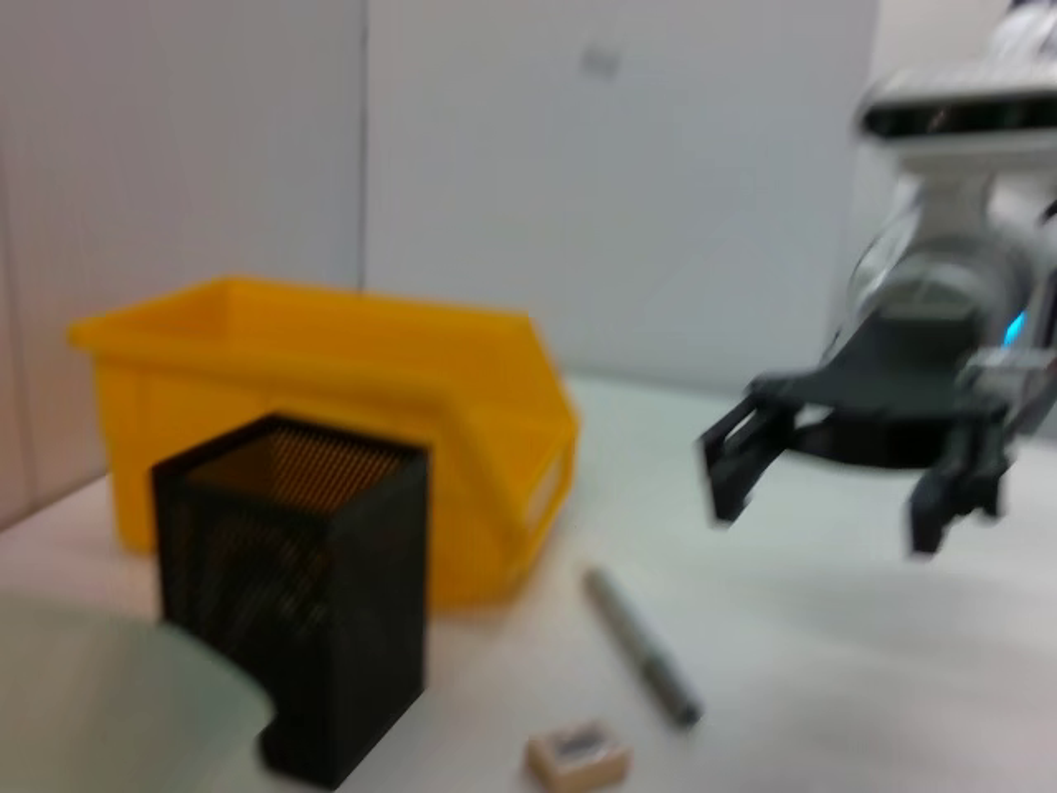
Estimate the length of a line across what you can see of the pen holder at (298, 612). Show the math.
True span: about 9.5 cm
Opposite edges: (160, 600), (424, 604)
Span in pixels = sqrt((424 - 160)^2 + (604 - 600)^2) = 264 px
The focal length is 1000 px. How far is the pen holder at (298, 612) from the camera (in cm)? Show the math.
Depth = focal length * true span / span in pixels = 1000 * 9.5 / 264 = 36.0 cm
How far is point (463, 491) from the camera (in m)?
0.438
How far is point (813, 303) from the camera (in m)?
0.805
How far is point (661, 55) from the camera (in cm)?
77.7
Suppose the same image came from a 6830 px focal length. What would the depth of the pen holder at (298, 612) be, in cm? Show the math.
Depth = focal length * true span / span in pixels = 6830 * 9.5 / 264 = 245.8 cm
